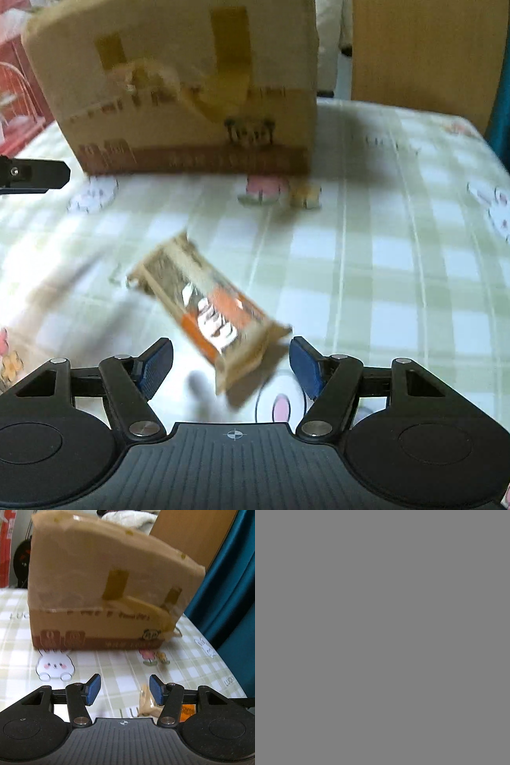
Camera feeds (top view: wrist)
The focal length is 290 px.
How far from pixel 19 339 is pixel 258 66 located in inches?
12.74

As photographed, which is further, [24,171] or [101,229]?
[101,229]

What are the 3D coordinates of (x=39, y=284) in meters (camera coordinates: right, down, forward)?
(-0.218, 0.027, 0.239)

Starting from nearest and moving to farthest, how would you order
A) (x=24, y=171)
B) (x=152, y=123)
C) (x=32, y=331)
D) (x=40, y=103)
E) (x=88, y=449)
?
1. (x=88, y=449)
2. (x=24, y=171)
3. (x=32, y=331)
4. (x=152, y=123)
5. (x=40, y=103)

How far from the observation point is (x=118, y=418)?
56 mm

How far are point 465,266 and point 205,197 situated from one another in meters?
0.25

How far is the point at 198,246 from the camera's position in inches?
9.73

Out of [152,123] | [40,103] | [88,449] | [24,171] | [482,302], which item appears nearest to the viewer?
[88,449]

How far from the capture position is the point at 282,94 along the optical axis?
0.730 ft

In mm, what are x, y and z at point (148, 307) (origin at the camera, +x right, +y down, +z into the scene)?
(-83, 41, 214)

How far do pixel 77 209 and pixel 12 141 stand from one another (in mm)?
862

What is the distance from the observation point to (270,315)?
0.662 ft

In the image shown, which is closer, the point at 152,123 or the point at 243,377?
the point at 243,377

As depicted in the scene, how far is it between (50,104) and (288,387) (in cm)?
38.2

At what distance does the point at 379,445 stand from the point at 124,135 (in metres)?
0.34

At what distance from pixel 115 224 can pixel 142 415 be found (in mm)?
256

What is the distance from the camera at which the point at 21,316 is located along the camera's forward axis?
218 mm

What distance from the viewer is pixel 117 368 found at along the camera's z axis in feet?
0.26

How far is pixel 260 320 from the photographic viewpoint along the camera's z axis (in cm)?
15.2

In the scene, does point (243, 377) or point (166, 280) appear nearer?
point (243, 377)

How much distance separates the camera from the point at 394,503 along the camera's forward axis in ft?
0.11

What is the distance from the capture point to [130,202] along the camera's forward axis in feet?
0.96

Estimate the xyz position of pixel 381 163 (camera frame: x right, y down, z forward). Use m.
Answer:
(0.144, -0.105, 0.301)
